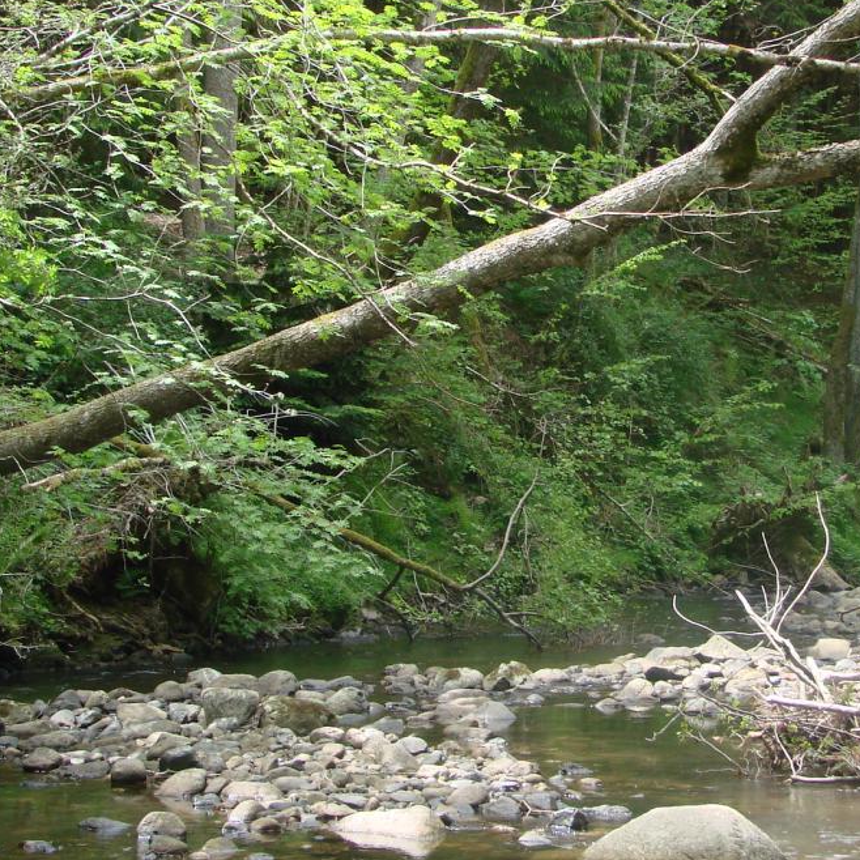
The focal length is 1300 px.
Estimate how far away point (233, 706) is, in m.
7.68
